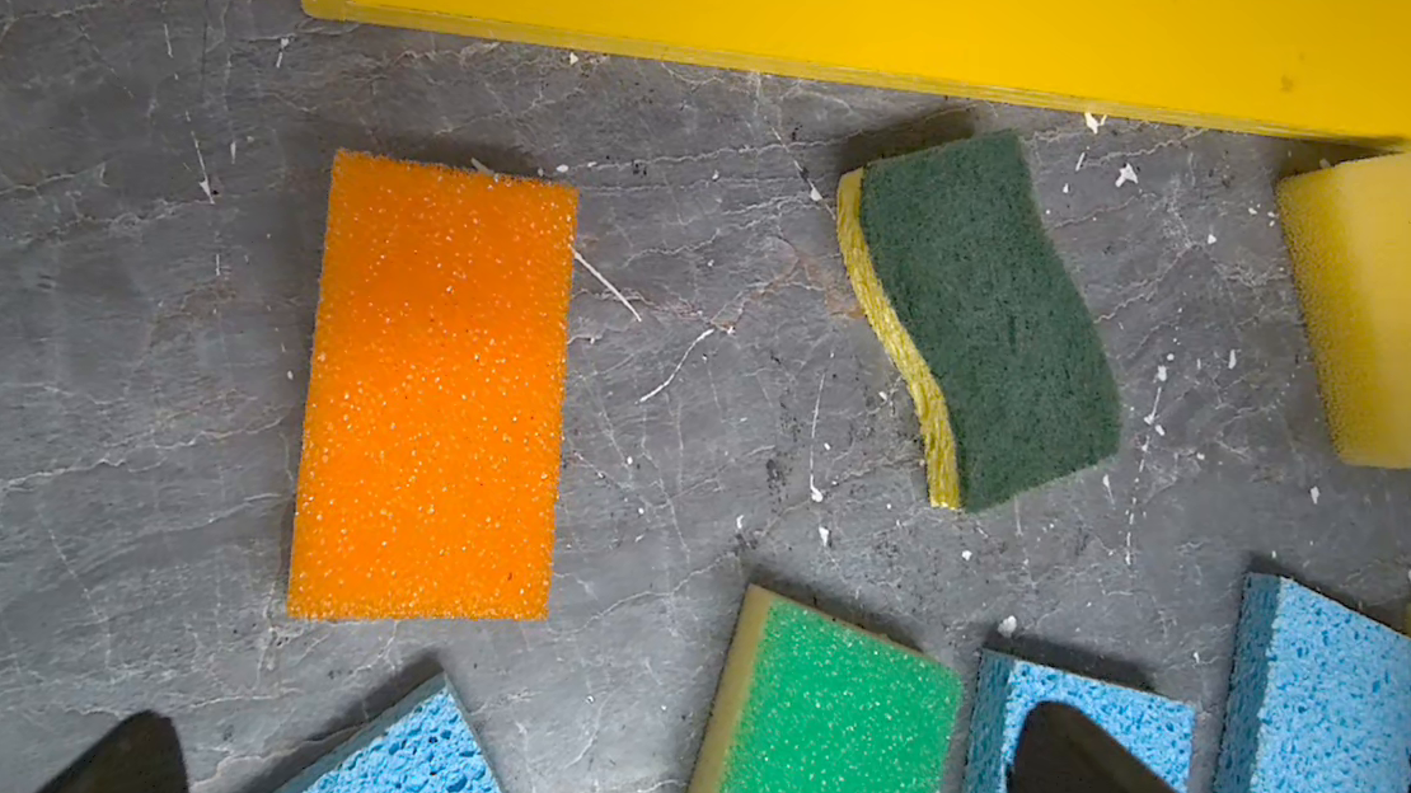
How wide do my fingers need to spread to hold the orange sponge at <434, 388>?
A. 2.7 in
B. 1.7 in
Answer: A.
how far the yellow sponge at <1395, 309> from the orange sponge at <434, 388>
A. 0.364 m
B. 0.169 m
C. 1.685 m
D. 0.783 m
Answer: A.
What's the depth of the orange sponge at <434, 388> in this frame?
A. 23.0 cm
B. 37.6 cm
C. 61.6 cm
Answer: A.
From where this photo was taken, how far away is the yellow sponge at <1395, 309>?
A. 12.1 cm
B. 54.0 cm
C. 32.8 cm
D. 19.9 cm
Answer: C.
